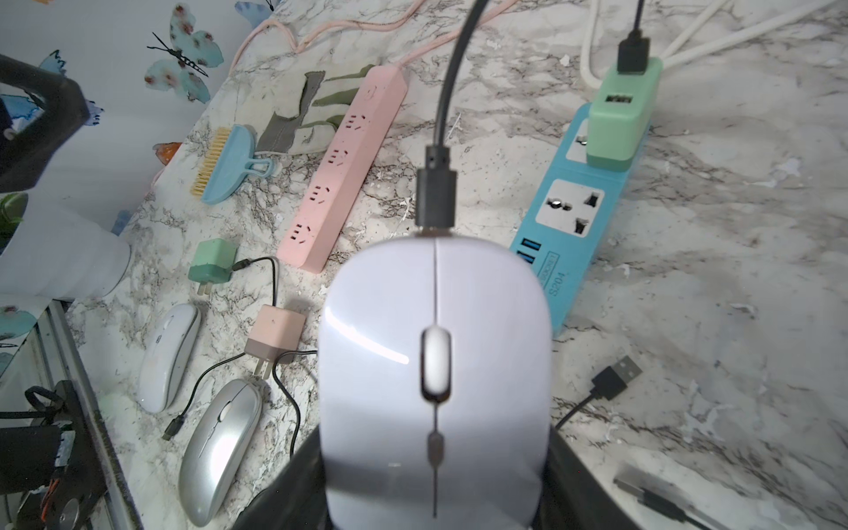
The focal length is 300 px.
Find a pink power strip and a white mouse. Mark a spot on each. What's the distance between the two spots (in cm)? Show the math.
Pink power strip: pixel (307, 244), depth ≈ 28.6 cm
White mouse: pixel (175, 334), depth ≈ 32.8 cm
Difference across the image ≈ 18.7 cm
Depth difference = 32.8 - 28.6 = 4.2 cm
Total distance = √(difference across the image² + depth difference²) = √(18.7² + 4.2²) = 19.2 cm
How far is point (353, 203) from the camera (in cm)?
31.5
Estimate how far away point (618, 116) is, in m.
0.162
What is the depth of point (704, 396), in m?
0.166
